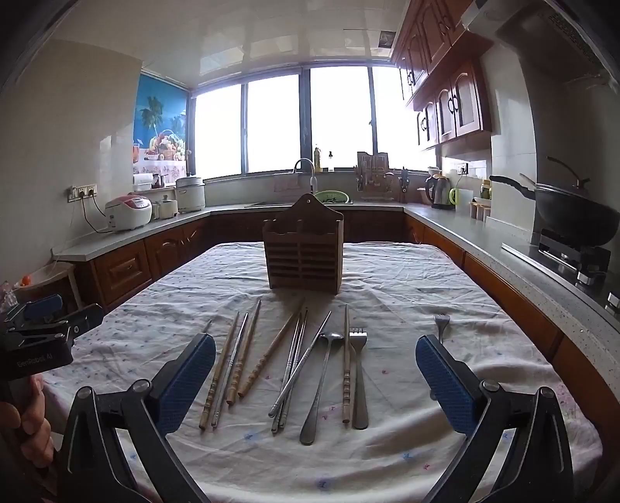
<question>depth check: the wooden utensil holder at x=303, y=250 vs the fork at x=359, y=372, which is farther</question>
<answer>the wooden utensil holder</answer>
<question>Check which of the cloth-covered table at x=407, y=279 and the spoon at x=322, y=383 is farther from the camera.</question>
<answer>the cloth-covered table</answer>
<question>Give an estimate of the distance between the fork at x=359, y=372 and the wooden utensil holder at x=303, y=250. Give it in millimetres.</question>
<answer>254 mm</answer>
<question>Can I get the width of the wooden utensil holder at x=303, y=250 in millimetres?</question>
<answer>153 mm</answer>
